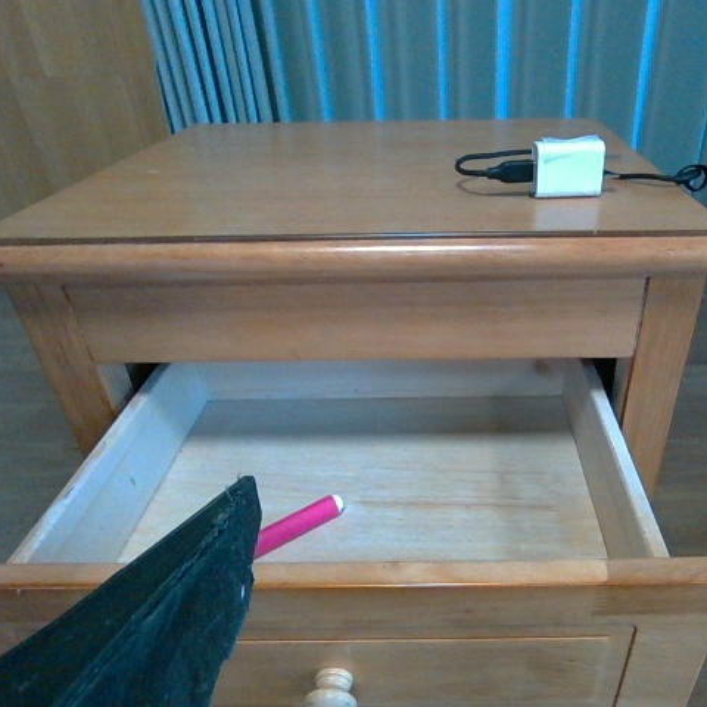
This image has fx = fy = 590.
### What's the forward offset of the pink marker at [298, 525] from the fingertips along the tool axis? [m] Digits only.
0.216

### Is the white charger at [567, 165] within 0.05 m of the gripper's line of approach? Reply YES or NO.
NO

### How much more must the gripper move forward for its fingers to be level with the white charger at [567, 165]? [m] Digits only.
0.341

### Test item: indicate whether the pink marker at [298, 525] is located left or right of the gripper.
left

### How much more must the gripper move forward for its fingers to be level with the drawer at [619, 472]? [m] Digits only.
0.207

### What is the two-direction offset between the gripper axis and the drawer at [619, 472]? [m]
right by 0.102 / down by 0.174

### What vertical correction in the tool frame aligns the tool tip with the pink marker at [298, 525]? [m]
down by 0.230

